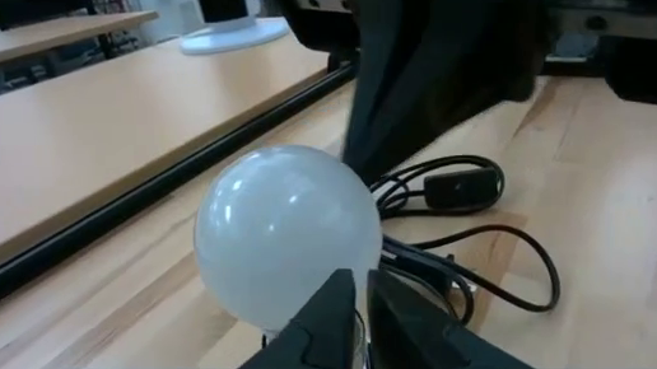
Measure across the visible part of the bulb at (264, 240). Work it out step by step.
True span ≈ 5.7 cm
Edge pixels: (200, 268), (371, 196)
Span in the image = sqrt((371 - 200)^2 + (268 - 196)^2) = 186 px
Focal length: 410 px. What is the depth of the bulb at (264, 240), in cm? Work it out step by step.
Distance = focal length * true span / span in the image = 410 * 5.7 / 186 = 12.6 cm
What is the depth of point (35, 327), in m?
0.30
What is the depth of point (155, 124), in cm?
61.4
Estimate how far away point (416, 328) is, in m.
0.07
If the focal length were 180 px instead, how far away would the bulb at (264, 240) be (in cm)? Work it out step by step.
Distance = focal length * true span / span in the image = 180 * 5.7 / 186 = 5.5 cm
